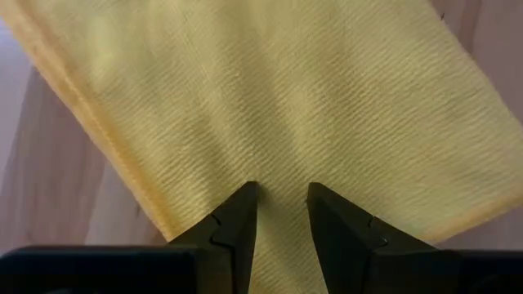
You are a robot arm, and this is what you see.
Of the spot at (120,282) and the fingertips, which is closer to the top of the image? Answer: the fingertips
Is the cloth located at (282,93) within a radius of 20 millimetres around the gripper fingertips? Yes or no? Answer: no
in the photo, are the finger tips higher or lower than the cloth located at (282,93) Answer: lower
